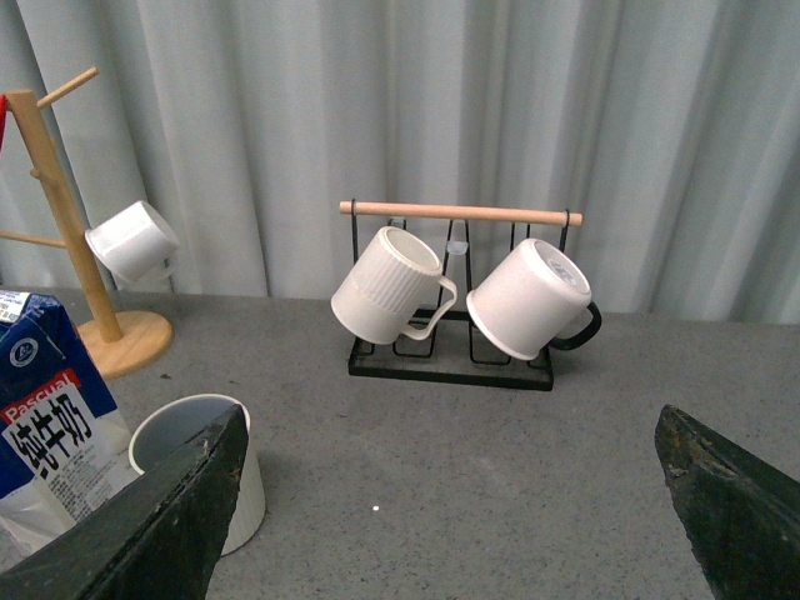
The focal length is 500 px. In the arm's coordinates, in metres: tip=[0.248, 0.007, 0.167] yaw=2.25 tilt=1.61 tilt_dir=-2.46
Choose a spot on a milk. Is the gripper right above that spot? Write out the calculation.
Milk: pixel (50, 431)
Going straight down, the gripper lands: below the image
Gap right in the image ≈ -0.217 m
Gap up in the image ≈ 0.140 m
Image right, in the arm's axes = (cos(yaw), sin(yaw)) = (cos(2.25), sin(2.25)) = (-0.628, 0.778)
Image up, in the arm's axes = (-sin(yaw), cos(yaw)) = (-0.778, -0.628)
Move = gap right · image right + gap up · image up = -0.217 · (-0.628, 0.778) + 0.140 · (-0.778, -0.628) = (0.027, -0.257) m
Goal = tip + move = (0.248, 0.007) + (0.027, -0.257) = (0.275, -0.250) m
Distance to move = √(0.027² + (-0.257)²) = 0.258 m
Lined up (within 0.02 m)? 0.258 ≥ 0.02, so no
